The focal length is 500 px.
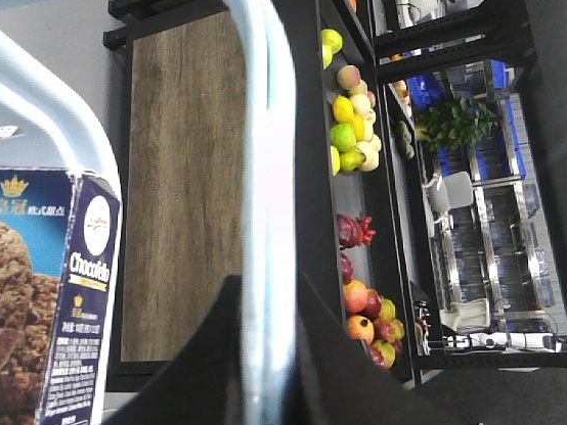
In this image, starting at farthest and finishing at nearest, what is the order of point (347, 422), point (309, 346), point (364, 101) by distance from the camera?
point (364, 101), point (309, 346), point (347, 422)

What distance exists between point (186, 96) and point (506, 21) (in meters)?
1.12

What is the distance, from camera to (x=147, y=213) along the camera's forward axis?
136.8 centimetres

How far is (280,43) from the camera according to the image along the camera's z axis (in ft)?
0.35

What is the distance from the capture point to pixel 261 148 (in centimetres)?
9.4

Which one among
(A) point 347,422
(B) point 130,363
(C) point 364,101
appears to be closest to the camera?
(A) point 347,422

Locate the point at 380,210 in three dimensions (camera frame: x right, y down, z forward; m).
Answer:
(0.325, -0.006, 1.733)

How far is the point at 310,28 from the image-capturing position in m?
1.21

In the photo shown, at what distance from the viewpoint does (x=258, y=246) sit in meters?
0.09

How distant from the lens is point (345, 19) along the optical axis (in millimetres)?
1624

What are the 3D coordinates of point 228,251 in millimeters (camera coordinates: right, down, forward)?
(-134, 96, 1242)

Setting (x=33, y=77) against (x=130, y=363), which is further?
(x=130, y=363)

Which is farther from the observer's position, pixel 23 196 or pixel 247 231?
pixel 23 196

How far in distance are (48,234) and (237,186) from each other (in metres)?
1.10

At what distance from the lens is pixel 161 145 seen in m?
1.41

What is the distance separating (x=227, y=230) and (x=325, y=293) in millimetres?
337

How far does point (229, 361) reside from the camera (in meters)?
0.08

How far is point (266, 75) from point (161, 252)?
1.26 meters

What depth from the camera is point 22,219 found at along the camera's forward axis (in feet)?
0.58

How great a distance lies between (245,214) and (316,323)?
2.4 cm

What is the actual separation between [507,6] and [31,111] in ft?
6.02

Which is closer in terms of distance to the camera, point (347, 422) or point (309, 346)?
point (347, 422)

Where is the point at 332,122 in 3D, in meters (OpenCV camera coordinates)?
(0.139, -0.261, 1.452)
